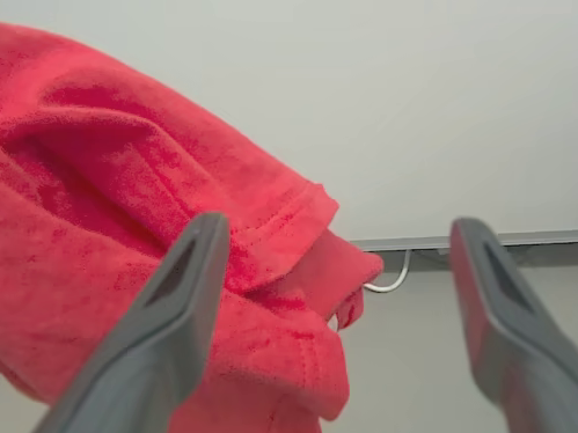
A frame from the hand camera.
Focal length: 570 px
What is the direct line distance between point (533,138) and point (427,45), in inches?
6.8

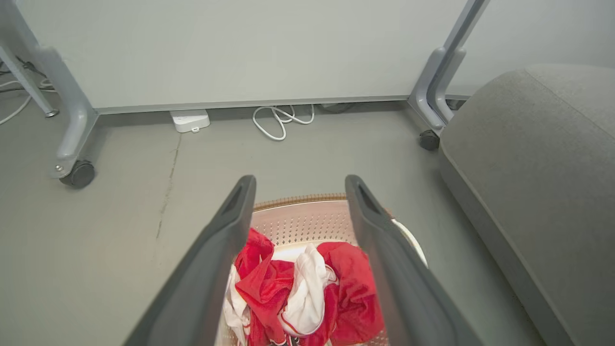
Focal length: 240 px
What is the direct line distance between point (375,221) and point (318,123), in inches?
27.3

